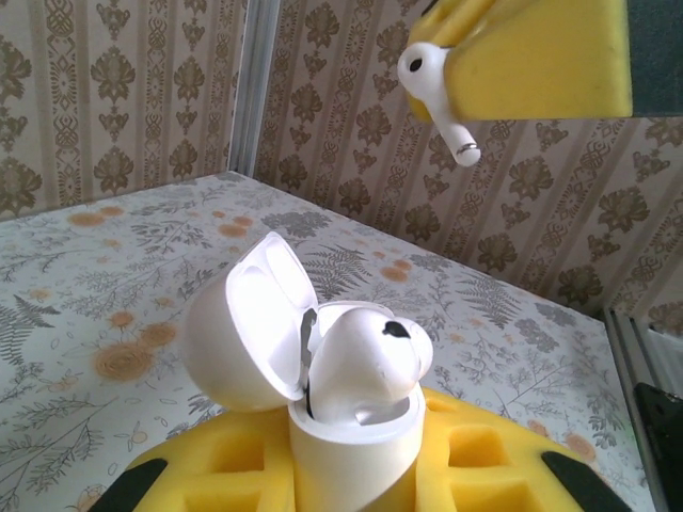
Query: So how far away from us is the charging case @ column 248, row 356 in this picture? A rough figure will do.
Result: 6cm
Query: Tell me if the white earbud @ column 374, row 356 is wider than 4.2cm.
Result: no
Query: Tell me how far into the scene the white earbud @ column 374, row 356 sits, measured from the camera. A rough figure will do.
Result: 6cm
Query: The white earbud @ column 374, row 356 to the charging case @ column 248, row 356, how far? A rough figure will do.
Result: 2cm
